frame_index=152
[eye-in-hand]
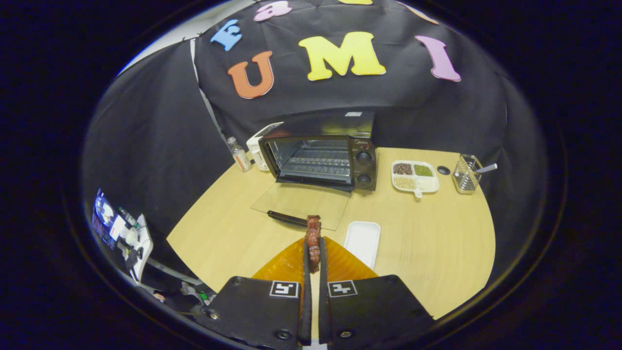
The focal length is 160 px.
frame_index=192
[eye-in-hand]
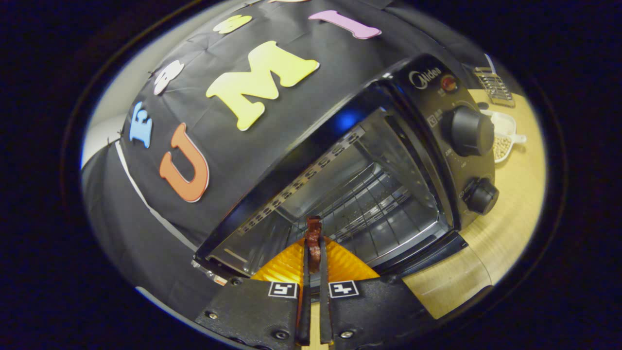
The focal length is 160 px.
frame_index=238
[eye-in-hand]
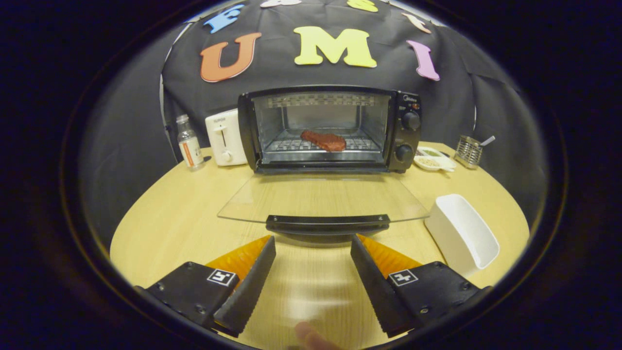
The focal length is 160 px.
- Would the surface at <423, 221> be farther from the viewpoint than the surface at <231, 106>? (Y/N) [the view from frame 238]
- N.
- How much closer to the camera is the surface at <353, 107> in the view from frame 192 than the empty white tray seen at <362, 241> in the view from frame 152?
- 22.0 centimeters.
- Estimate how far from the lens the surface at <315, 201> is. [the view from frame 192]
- 33.7 centimeters.
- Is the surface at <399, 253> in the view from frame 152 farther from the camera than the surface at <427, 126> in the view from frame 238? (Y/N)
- N.
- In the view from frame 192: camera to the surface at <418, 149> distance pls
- 8.0 centimeters.
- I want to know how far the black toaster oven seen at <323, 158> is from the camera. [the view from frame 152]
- 55.2 centimeters.
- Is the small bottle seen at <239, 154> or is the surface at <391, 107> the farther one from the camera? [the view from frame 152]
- The small bottle seen at <239, 154>.
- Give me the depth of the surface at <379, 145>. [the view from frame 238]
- 30.6 centimeters.
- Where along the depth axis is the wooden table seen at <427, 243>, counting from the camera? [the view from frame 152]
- 25.6 centimeters.
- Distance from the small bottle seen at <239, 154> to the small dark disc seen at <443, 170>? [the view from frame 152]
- 84.5 centimeters.
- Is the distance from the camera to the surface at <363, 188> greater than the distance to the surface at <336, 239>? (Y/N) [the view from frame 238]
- Y.
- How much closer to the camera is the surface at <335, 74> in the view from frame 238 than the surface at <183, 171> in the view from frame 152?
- 21.7 centimeters.
